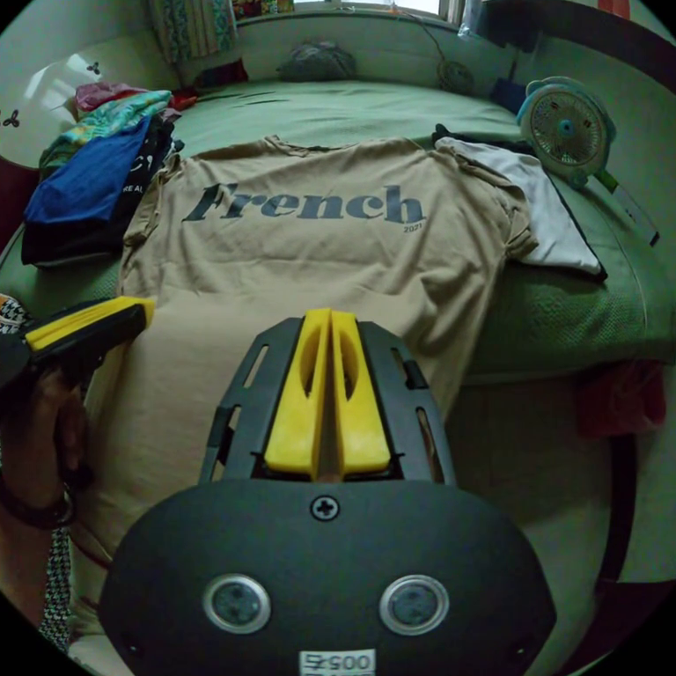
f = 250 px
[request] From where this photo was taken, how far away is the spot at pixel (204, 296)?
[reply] 30.6 cm
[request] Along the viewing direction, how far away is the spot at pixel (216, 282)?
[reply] 31.6 cm
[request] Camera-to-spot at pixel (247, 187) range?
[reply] 39.9 cm
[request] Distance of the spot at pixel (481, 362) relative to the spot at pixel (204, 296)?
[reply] 40.5 cm
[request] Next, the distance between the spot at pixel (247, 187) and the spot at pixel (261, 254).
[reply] 19.0 cm
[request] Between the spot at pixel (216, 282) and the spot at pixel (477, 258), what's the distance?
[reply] 36.6 cm
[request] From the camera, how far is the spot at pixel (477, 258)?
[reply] 29.9 cm
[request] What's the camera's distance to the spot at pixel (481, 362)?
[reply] 32.9 cm
